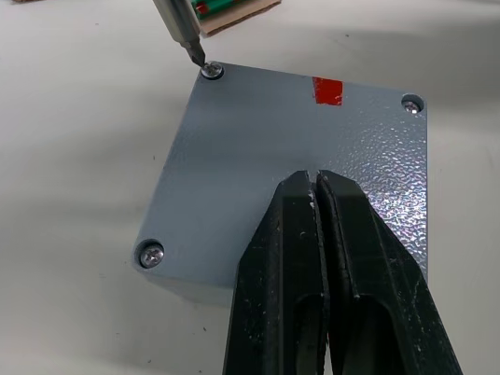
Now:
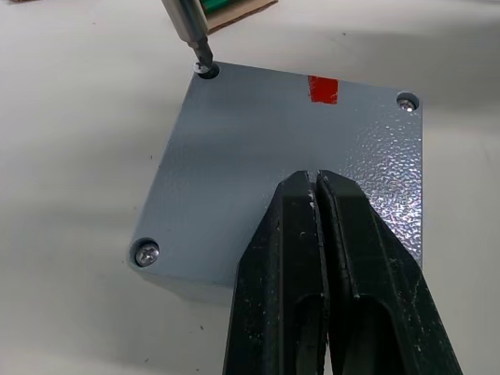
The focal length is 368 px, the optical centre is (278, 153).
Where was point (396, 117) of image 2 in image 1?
[401, 119]
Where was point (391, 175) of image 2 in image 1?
[396, 177]
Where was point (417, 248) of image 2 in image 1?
[422, 250]
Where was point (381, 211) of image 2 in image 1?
[386, 213]
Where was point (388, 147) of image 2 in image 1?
[393, 149]
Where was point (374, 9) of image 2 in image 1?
[377, 10]
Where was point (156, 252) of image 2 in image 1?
[160, 253]
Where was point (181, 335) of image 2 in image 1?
[184, 336]
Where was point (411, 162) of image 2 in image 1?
[416, 164]
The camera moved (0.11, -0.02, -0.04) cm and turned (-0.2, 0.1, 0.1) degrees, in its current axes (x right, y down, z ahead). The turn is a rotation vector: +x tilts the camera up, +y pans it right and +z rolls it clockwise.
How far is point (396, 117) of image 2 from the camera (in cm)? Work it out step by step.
In image 1: (401, 119)
Lens distortion: small
Without the rotation = (401, 119) rotated by (0.2, -0.1, -0.1) degrees = (400, 118)
Disparity in x = 400 − 396 = 4 px, too small to triangulate
Depth ≈ 11.0 cm
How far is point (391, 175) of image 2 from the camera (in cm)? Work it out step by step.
In image 1: (396, 177)
Lens distortion: small
Without the rotation = (396, 177) rotated by (0.2, -0.1, -0.1) degrees = (395, 175)
Disparity in x = 395 − 391 = 4 px, too small to triangulate
Depth ≈ 10.2 cm
